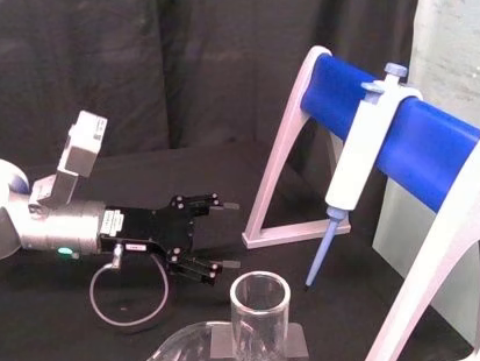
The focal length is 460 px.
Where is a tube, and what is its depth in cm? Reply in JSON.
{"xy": [260, 295], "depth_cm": 14.5}
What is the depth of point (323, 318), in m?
0.54
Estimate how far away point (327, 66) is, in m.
0.52
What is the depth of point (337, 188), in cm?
43.1
